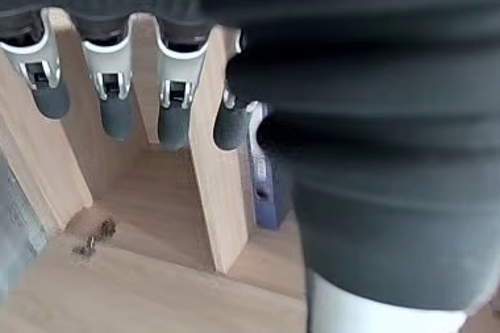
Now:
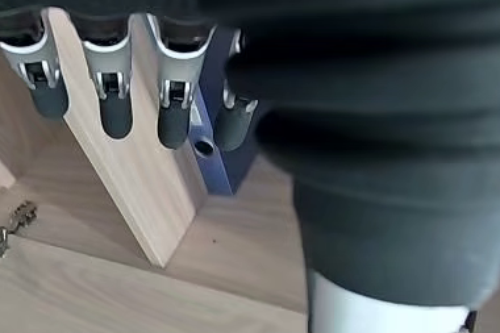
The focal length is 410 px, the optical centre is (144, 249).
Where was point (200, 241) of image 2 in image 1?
[253, 259]
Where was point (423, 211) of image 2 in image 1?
on the gripper
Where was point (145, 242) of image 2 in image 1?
[219, 253]
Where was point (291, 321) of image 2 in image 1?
hidden
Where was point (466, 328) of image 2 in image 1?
hidden
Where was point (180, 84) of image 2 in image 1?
on the gripper
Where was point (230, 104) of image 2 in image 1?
on the gripper
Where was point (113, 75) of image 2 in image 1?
on the gripper
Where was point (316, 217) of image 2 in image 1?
on the gripper
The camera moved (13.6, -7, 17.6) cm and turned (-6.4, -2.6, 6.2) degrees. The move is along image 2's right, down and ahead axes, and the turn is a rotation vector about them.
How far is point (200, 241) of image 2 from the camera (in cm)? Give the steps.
Same point in image 1: (253, 259)
Lens distortion: small
With the camera's turn undone = (253, 259) rotated by (6.4, 2.6, -6.2) degrees = (272, 200)
Shift in x = 272 - 200 = 72 px
Pixels from centre = 272 - 144 = 128 px
Depth = (focal length · move right - pixels from centre · move ahead) / shift = (410 · 13.6 - 128 · 17.6) / 72 = (5576 - 2252.8) / 72 = 3323.2 / 72 = 46.2 cm
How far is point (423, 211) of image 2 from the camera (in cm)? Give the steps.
Same point in image 1: it moves with the camera, so can't triangulate
Depth ≈ 5.3 cm
